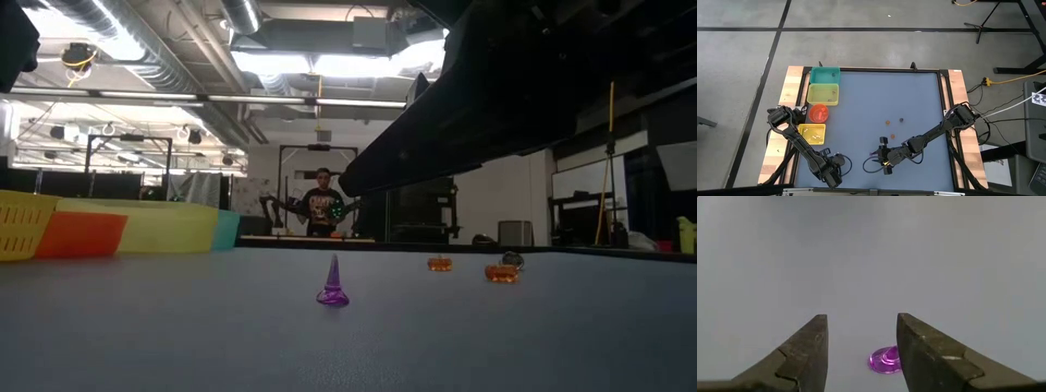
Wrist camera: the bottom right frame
(1) hmm, the purple witch hat at 886,359... left of my hand or right?
A: left
B: right
Solution: B
(2) Tell me whether the jaws would still fall short of the purple witch hat at 886,359 once pushed 4.9 cm along their axis.
A: Yes
B: No
Solution: B
(3) In the hand cam, gripper up or down to aim squarely at the purple witch hat at 886,359?
A: down
B: up
Solution: A
